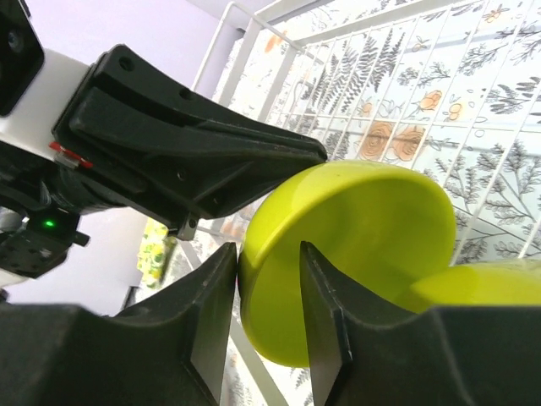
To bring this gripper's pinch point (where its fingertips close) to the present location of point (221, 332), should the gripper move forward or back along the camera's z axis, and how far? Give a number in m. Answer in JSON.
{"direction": "back", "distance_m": 0.040}

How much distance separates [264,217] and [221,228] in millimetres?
412

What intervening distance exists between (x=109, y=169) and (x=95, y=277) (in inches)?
32.84

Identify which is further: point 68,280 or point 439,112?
point 68,280

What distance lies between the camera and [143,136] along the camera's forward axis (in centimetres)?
16.1

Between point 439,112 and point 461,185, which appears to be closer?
point 461,185

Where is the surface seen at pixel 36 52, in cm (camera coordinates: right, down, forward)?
(-11.4, -7.5, 15.9)

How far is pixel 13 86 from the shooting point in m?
0.150

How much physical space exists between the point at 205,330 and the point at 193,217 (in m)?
0.134

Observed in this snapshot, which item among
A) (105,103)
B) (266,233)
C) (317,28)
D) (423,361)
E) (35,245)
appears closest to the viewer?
(423,361)

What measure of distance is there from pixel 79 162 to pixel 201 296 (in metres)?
0.118

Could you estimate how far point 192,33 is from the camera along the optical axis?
2.625ft

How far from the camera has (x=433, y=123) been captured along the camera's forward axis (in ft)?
0.856

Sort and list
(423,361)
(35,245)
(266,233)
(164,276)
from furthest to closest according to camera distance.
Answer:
(164,276), (35,245), (266,233), (423,361)

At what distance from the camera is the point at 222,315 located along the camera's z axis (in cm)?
11.0

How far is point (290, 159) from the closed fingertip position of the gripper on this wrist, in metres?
0.052

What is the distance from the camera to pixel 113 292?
2.999 ft

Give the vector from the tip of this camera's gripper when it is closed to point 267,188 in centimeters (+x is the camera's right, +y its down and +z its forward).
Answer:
(-0.1, -3.0, 4.7)

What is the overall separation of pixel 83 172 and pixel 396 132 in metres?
0.246

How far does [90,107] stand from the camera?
0.492ft

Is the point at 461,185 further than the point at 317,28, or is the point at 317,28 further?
the point at 317,28

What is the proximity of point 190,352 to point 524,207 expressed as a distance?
0.208 m

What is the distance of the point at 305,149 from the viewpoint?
0.175m

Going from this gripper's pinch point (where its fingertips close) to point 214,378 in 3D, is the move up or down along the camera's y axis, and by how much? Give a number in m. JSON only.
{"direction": "down", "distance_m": 0.031}

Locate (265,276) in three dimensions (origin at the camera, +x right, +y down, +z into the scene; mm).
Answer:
(-3, 35, 170)

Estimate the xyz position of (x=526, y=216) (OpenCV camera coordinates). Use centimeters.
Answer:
(14.8, 0.5, 19.0)

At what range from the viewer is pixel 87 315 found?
0.038 m
